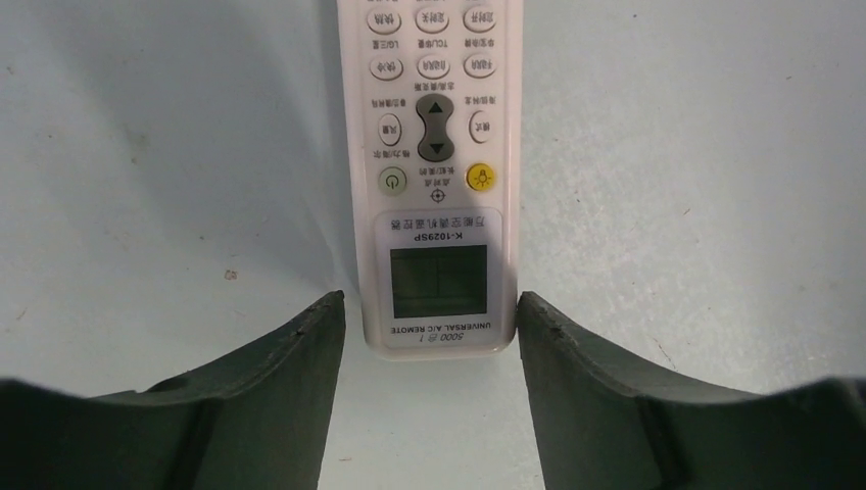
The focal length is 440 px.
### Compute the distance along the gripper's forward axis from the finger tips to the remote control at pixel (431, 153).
0.6 in

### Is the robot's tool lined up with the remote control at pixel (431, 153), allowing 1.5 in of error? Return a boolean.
False

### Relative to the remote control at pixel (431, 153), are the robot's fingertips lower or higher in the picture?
Lower

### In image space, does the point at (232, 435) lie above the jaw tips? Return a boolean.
False

